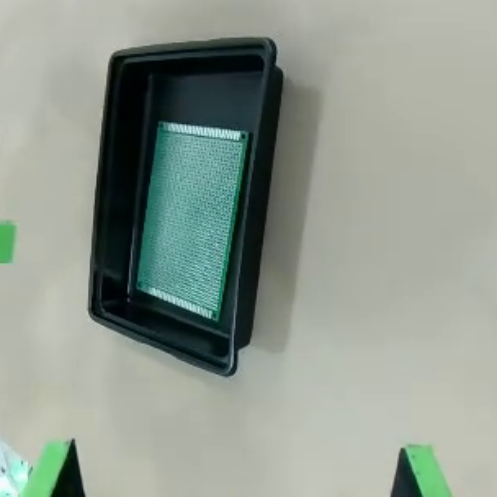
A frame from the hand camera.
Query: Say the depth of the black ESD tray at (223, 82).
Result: 0.352 m
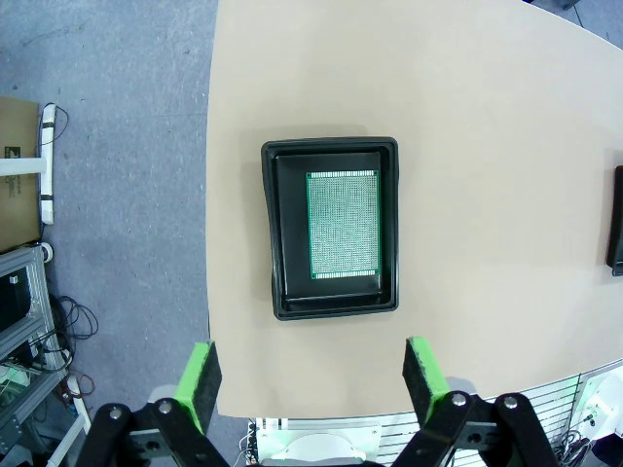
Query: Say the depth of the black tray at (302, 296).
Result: 0.400 m
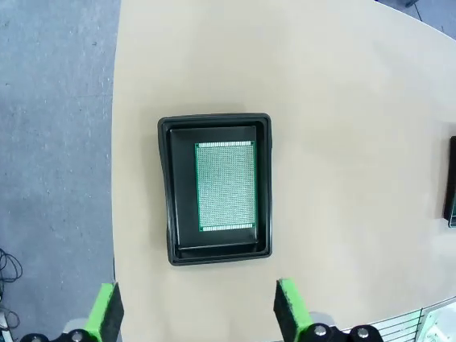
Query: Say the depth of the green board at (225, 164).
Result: 0.380 m
